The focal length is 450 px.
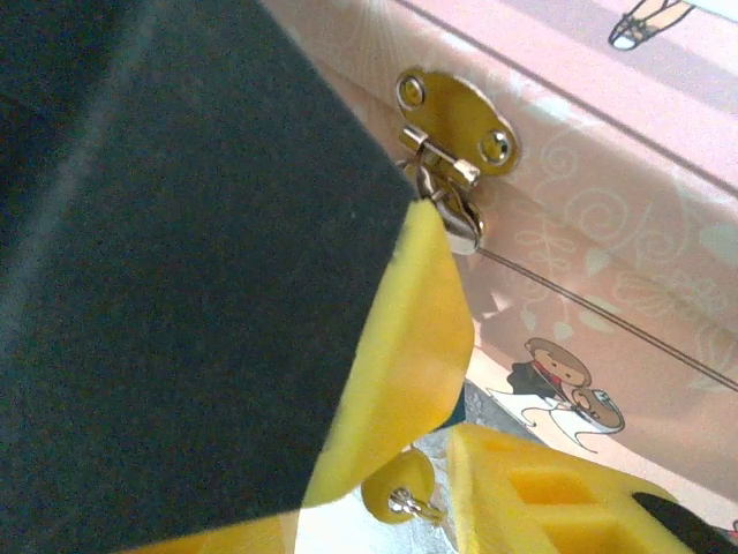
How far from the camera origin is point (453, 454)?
0.086 metres

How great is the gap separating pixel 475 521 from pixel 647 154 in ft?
0.198

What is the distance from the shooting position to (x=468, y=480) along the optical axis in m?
0.074

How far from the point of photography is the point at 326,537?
174 millimetres

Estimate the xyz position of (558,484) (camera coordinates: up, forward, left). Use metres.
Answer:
(-0.033, 0.071, -0.030)

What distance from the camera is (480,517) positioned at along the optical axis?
0.067 metres

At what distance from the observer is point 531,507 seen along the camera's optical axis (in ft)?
0.201

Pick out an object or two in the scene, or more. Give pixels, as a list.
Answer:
- key (398,491)
- gold hasp (458,115)
- shackle (464,226)

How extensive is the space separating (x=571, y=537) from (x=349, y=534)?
135 mm

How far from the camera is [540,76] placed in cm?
6.7

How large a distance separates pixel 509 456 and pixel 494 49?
0.215ft

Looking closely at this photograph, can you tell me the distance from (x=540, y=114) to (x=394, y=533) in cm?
16.2

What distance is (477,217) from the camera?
0.090 metres

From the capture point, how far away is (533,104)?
6.6 centimetres

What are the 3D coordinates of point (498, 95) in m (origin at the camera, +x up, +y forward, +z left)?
(0.028, 0.068, -0.019)
